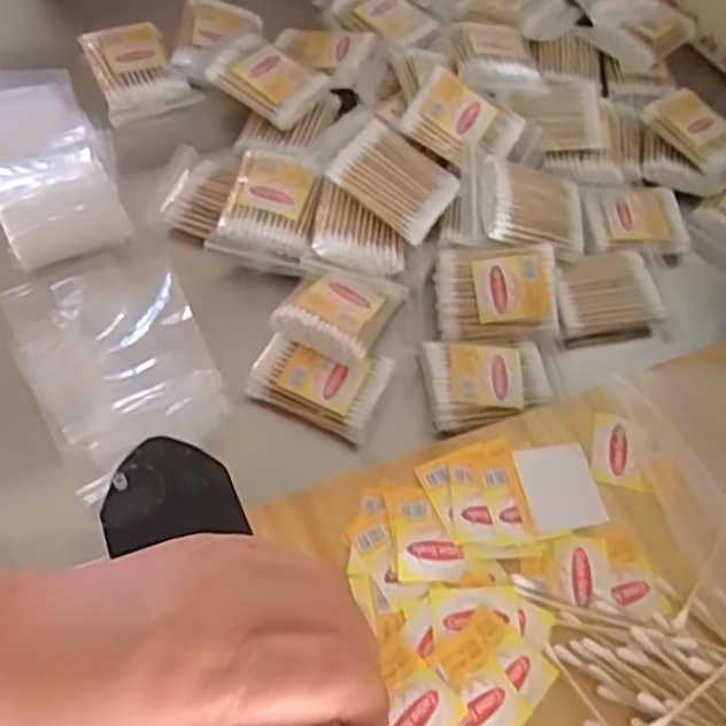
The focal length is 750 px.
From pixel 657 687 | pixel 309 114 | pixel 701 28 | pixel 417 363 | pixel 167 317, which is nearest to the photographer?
pixel 657 687

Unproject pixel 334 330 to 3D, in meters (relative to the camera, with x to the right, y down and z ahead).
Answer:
(-0.016, -0.019, 0.425)

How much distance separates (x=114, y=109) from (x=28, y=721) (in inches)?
16.39

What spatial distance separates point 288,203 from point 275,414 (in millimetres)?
132

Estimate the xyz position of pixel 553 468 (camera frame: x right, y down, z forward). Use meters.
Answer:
(0.095, 0.053, 0.375)

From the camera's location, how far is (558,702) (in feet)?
1.048

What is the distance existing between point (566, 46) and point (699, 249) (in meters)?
0.199

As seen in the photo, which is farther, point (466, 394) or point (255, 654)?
point (466, 394)

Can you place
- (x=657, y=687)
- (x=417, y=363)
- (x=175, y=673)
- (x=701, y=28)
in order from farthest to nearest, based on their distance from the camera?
(x=701, y=28) > (x=417, y=363) > (x=657, y=687) > (x=175, y=673)

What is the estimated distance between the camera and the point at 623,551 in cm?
35.9

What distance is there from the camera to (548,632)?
1.090 ft

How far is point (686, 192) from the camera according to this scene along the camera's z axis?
54.7cm

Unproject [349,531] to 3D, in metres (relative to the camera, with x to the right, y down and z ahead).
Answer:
(-0.006, 0.078, 0.348)

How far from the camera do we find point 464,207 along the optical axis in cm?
47.5

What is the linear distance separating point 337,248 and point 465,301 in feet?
0.281

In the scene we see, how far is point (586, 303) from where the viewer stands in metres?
0.480

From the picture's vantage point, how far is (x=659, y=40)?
0.592m

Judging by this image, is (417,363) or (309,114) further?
(309,114)

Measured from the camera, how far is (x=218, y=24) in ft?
1.818

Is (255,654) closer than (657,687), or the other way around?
(255,654)

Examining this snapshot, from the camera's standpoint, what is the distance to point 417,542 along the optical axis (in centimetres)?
34.5

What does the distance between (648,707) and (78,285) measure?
13.96 inches

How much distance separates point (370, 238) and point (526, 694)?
0.878 ft
